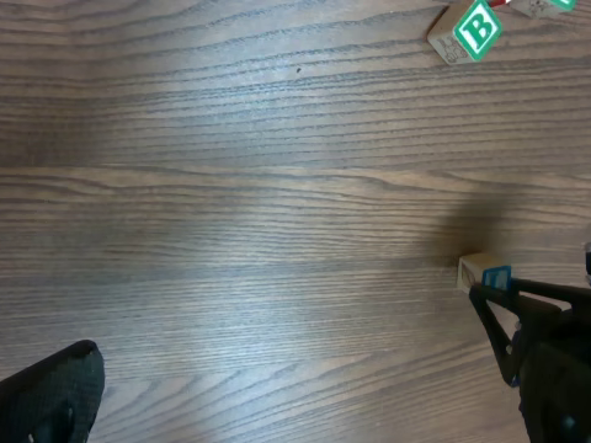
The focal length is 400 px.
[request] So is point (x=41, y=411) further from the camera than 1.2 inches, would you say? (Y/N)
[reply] Y
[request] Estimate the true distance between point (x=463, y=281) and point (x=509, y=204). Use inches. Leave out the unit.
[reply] 3
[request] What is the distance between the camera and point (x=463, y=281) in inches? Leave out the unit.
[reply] 14
